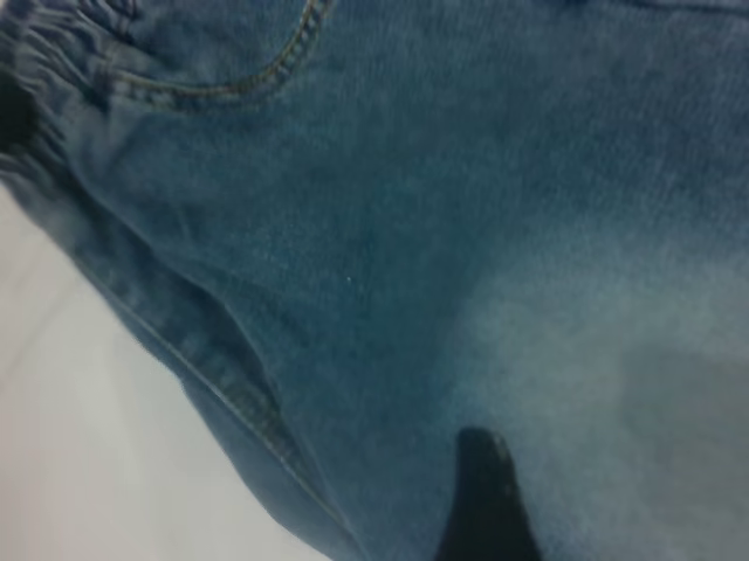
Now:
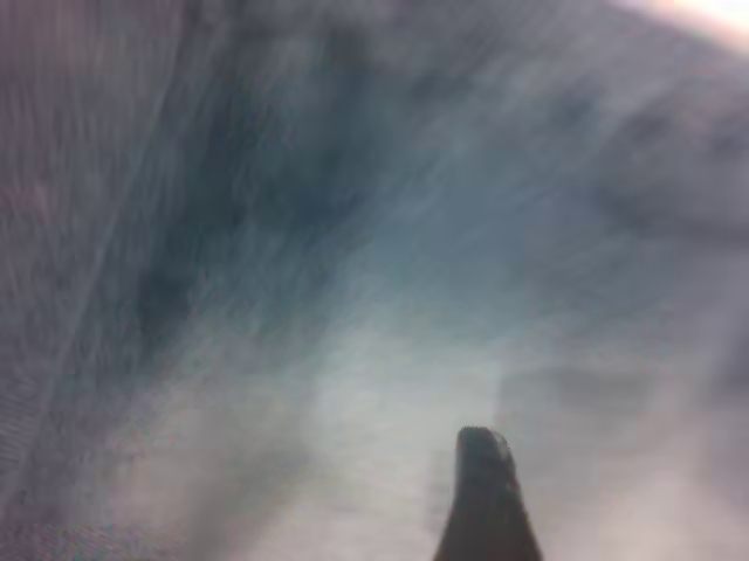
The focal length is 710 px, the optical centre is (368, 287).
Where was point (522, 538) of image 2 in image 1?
on the gripper
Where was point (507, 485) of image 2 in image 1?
on the gripper
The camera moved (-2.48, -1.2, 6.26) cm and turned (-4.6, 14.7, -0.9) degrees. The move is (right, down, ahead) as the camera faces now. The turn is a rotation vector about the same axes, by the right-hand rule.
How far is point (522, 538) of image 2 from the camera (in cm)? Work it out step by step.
In image 1: it moves with the camera, so can't triangulate
Depth ≈ 9.0 cm
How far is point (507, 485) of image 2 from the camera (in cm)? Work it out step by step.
In image 1: it moves with the camera, so can't triangulate
Depth ≈ 10.3 cm
